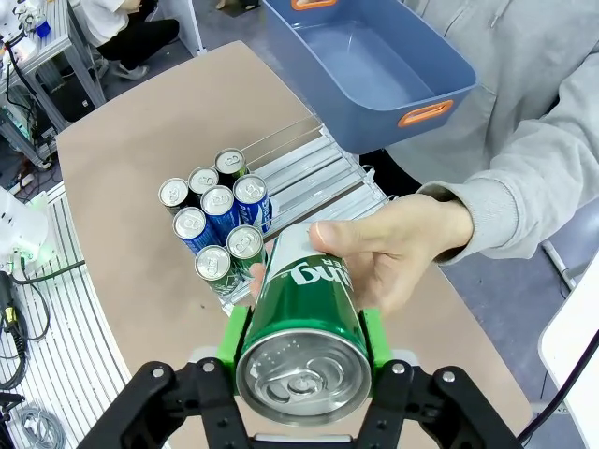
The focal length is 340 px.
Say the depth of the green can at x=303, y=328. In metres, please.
0.104 m.
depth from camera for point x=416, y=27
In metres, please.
0.408 m.
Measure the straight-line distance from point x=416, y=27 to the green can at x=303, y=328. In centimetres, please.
47.9 cm.
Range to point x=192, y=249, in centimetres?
52.0 cm.
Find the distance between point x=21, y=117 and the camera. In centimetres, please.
159.9 cm.
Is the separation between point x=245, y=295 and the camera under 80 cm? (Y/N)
Y.
